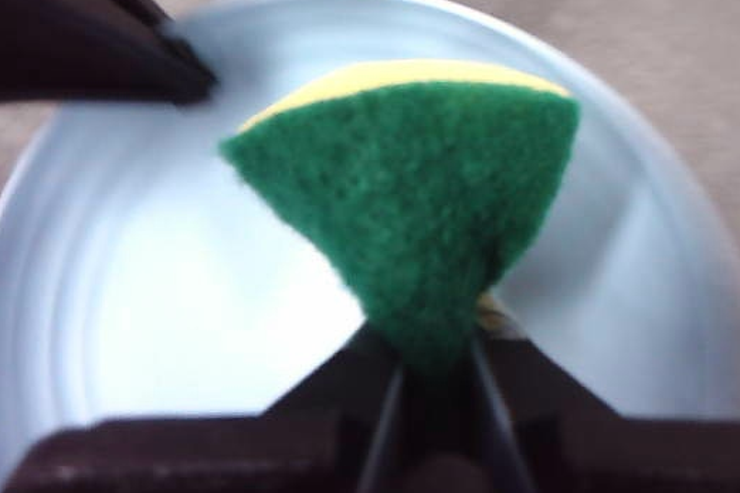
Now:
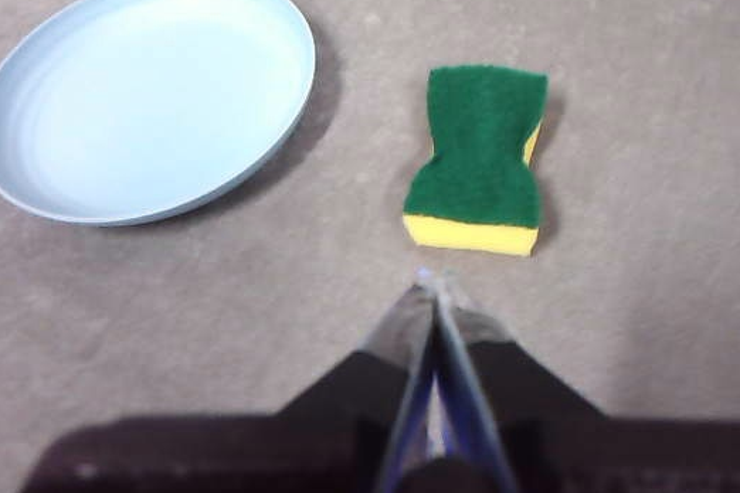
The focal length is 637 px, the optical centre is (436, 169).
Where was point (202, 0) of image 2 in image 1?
hidden
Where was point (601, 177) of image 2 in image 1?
out of view
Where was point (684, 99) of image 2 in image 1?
out of view
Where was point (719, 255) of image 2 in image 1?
out of view
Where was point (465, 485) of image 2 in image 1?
on the gripper
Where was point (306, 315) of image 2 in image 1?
out of view
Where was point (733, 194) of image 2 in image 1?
out of view
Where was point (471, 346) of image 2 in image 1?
on the gripper
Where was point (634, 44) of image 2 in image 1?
out of view
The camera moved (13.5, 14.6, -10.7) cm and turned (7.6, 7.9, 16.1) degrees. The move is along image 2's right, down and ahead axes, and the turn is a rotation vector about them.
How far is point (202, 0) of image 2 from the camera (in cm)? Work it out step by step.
In image 1: hidden, so can't triangulate
Depth ≈ 44.0 cm
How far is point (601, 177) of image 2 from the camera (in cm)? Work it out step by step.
In image 1: out of view, so can't triangulate
Depth ≈ 35.6 cm
